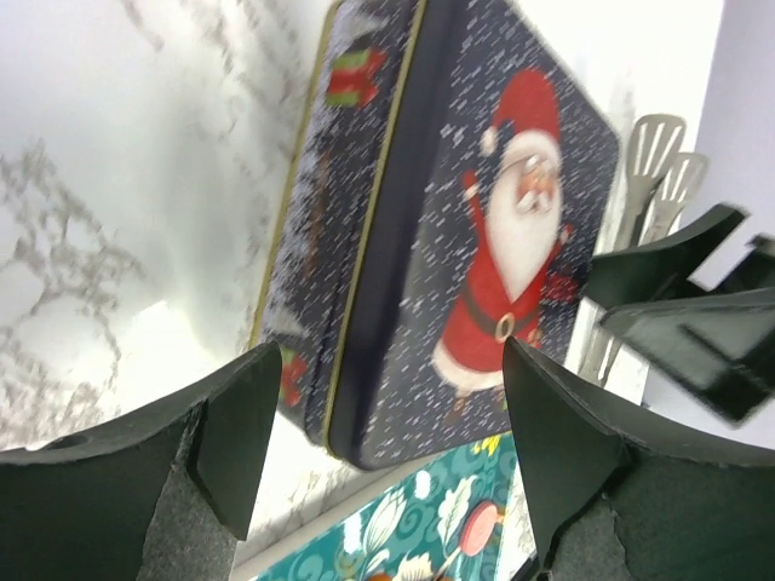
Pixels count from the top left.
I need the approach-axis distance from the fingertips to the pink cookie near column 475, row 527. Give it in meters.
0.016

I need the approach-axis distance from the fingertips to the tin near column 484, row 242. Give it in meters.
0.046

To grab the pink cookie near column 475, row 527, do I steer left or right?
right

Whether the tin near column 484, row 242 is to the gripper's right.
yes

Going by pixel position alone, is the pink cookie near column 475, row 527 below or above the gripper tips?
below

